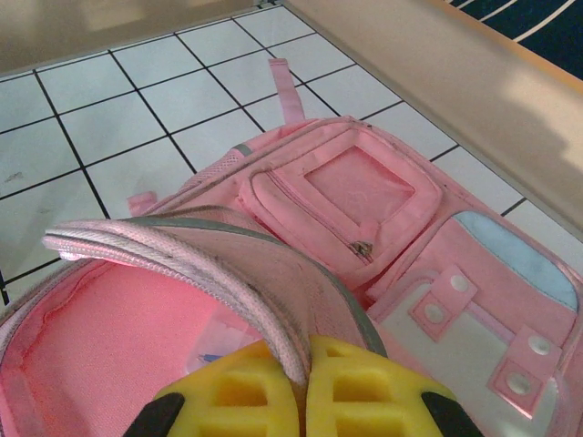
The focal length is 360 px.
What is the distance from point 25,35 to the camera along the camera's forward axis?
1.681 feet

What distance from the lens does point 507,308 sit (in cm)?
27.9

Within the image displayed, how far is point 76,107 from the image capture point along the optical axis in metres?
0.44

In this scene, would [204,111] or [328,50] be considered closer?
[204,111]

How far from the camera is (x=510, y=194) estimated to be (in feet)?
1.34

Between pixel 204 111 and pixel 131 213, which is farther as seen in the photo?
pixel 204 111

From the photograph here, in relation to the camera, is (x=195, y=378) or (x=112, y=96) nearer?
(x=195, y=378)

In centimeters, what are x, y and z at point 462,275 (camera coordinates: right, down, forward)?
(13.6, 4.2, 28.5)

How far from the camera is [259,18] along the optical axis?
23.37 inches

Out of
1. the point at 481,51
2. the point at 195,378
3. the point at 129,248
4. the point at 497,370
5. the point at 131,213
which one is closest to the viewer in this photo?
the point at 195,378

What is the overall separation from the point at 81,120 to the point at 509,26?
0.50 metres

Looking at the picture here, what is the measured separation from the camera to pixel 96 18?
0.54 m

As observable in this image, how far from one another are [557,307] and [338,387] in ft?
0.99

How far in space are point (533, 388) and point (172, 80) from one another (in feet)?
1.68

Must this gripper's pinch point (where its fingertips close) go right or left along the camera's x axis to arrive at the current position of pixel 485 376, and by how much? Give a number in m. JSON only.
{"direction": "right", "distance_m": 0.134}

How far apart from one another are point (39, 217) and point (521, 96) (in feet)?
1.73

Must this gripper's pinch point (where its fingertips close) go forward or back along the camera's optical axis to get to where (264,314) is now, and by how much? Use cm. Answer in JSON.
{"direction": "back", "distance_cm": 1.9}

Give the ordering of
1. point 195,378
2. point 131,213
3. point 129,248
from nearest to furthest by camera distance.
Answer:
point 195,378, point 129,248, point 131,213

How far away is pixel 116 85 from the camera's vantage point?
0.47 metres

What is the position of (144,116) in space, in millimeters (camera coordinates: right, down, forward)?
(-181, -130, 442)

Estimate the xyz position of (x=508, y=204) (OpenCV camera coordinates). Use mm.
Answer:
(245, -20, 401)

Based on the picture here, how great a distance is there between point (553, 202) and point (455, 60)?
0.21 meters

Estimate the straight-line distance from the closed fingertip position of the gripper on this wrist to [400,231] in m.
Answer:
0.22

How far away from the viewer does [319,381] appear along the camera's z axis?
6.7 centimetres

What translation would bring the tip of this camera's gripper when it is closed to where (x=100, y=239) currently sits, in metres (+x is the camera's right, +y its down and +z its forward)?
(-0.053, -0.030, 0.003)

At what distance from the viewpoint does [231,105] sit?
465 mm

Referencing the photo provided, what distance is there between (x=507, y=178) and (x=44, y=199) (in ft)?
1.69
